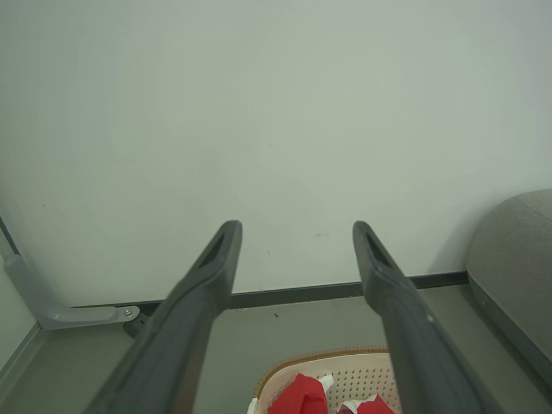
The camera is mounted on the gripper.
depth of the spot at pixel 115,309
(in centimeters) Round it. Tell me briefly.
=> From the viewpoint of this photo, the spot at pixel 115,309 is 62 cm away.
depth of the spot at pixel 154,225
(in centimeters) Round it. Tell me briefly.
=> From the viewpoint of this photo, the spot at pixel 154,225 is 58 cm away.
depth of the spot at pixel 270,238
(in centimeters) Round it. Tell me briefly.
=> From the viewpoint of this photo, the spot at pixel 270,238 is 62 cm away.
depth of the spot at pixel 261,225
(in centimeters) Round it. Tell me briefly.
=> From the viewpoint of this photo, the spot at pixel 261,225 is 60 cm away.
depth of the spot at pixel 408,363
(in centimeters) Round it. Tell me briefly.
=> From the viewpoint of this photo, the spot at pixel 408,363 is 6 cm away.
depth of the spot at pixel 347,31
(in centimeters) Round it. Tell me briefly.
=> From the viewpoint of this photo, the spot at pixel 347,31 is 45 cm away.
